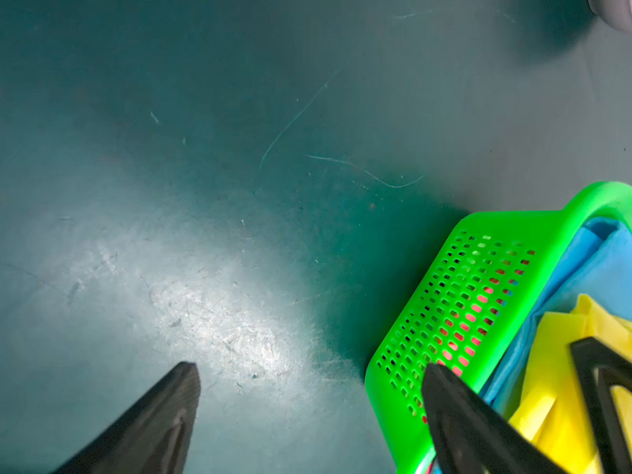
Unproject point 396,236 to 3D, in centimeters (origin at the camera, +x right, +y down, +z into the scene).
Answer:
(6.9, -0.1, 22.9)

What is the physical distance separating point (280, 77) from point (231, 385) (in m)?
0.209

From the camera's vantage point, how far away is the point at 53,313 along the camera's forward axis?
150mm

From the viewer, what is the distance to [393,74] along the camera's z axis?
19.1 centimetres

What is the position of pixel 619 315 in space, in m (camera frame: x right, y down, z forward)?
(0.206, 0.049, 0.184)

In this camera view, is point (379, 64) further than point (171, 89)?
Yes

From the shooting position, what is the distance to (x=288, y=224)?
190 mm

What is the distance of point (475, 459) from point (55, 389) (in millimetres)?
221

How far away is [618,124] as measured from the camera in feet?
1.018

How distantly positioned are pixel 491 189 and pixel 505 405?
175mm

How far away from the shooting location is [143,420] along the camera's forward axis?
68 millimetres

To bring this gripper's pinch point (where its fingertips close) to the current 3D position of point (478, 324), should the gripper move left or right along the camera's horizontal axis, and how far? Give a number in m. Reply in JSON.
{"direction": "right", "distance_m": 0.104}

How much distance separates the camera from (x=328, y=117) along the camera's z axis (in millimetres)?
181

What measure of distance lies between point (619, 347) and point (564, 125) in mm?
218

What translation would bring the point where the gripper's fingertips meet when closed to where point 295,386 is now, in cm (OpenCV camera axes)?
(-1.7, 7.1, 13.2)

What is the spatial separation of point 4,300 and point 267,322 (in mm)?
147

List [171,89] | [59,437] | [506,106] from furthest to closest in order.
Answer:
[506,106] > [59,437] > [171,89]

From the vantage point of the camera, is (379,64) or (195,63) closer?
(195,63)

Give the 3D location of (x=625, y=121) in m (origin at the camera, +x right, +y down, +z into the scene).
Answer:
(0.365, -0.128, 0.314)

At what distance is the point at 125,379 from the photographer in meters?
0.174

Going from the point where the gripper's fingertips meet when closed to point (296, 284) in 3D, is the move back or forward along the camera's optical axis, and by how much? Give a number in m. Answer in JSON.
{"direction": "forward", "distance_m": 0.108}

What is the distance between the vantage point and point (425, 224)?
237mm

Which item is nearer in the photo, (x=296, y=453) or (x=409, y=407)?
(x=409, y=407)

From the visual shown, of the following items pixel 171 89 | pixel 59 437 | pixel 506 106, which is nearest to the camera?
pixel 171 89

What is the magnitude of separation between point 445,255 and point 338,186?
0.117 m

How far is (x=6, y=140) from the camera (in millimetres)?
125

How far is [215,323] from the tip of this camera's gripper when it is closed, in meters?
0.115
